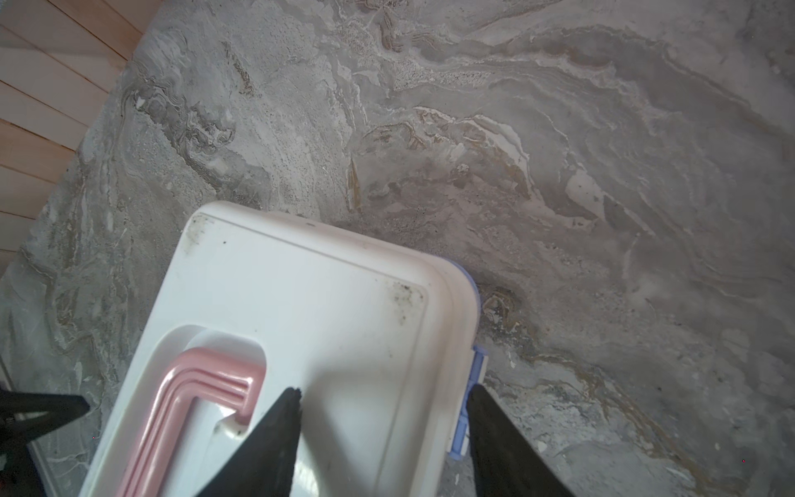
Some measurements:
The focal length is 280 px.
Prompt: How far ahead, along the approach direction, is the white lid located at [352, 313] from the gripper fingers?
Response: around 17 millimeters

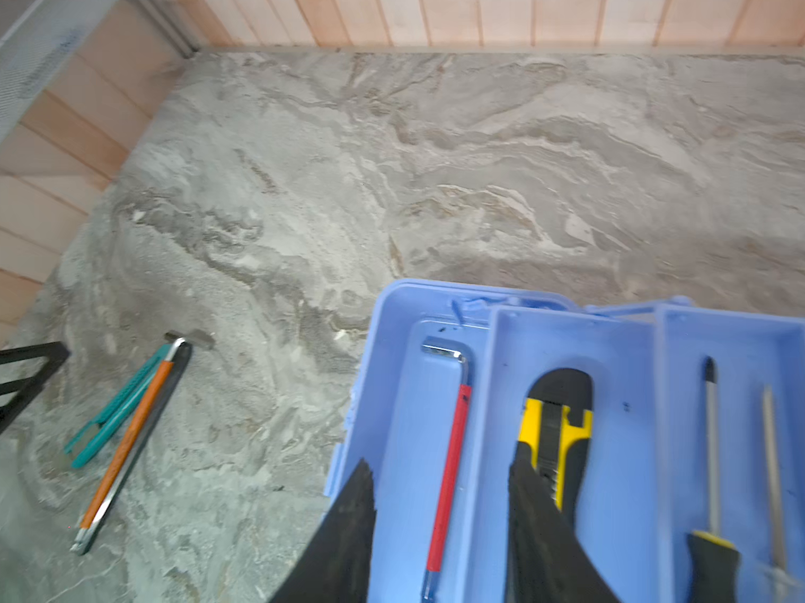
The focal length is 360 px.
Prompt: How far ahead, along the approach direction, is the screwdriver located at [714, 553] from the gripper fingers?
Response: around 18 millimeters

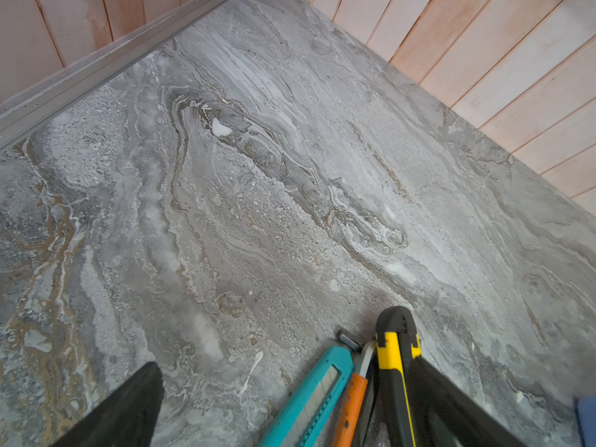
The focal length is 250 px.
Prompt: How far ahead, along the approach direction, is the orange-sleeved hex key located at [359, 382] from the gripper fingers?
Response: around 59 millimeters

